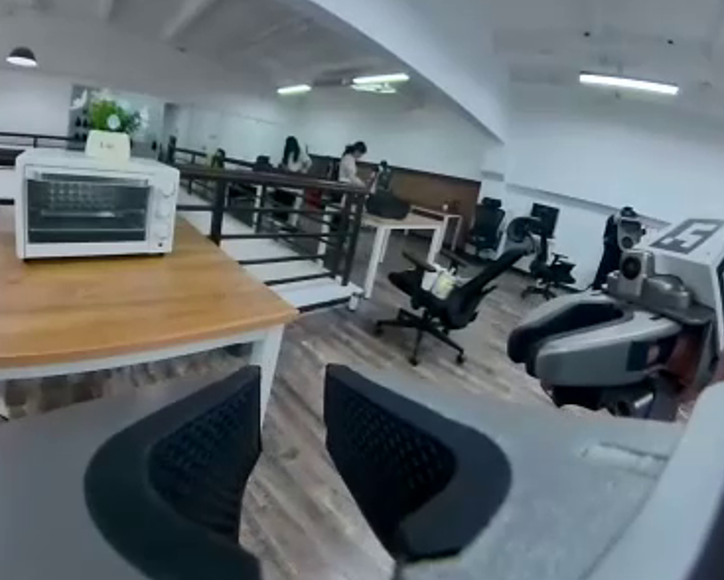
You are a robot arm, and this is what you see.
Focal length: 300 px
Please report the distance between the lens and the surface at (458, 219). Approx. 5.54 m
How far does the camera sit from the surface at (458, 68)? Approx. 2.91 m
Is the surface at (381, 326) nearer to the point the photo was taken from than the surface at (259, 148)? Yes
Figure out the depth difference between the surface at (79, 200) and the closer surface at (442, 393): Approx. 0.43 m
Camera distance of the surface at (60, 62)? Approx. 2.42 m
